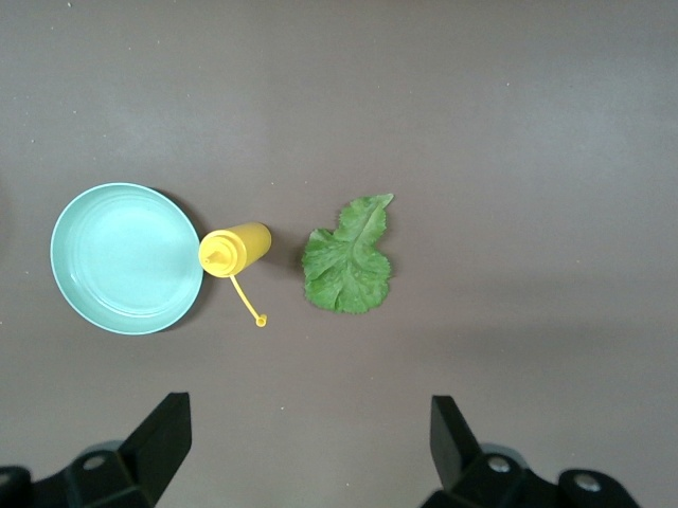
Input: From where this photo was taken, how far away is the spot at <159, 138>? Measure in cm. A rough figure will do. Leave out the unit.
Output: 52
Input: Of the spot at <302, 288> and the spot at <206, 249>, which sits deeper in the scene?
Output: spot at <302, 288>
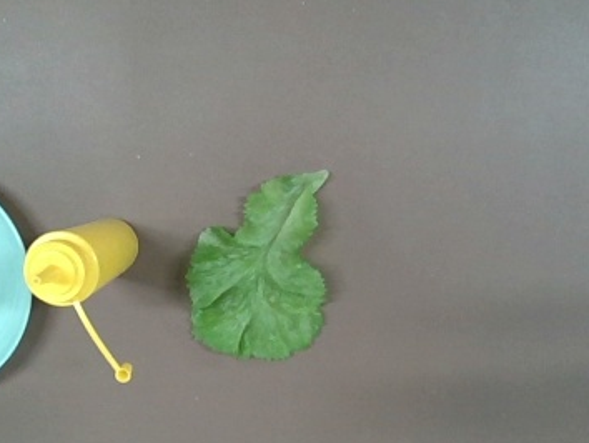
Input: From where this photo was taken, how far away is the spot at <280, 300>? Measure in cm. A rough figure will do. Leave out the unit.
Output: 53
